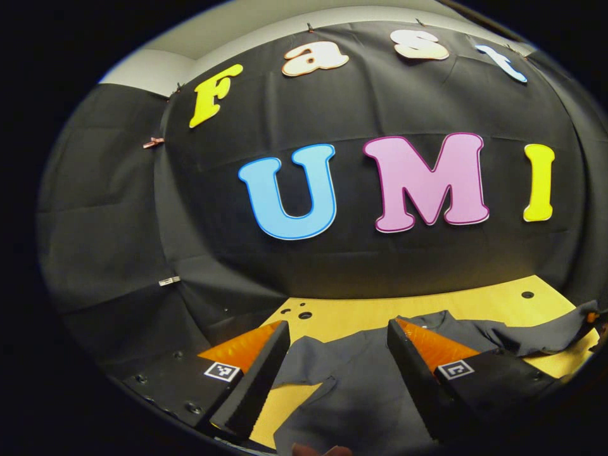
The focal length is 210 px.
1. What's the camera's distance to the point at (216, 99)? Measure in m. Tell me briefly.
Depth: 0.609 m.
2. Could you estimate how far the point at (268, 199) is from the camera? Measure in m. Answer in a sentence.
I'd estimate 0.663 m.
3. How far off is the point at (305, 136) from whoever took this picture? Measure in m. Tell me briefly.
Looks like 0.568 m.
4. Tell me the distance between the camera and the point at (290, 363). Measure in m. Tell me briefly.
Approximately 0.427 m.
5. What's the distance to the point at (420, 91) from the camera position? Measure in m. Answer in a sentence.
The point at (420, 91) sits about 0.388 m away.
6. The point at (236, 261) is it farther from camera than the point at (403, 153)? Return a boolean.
True
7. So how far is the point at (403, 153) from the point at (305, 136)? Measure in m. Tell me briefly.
0.296 m or so.
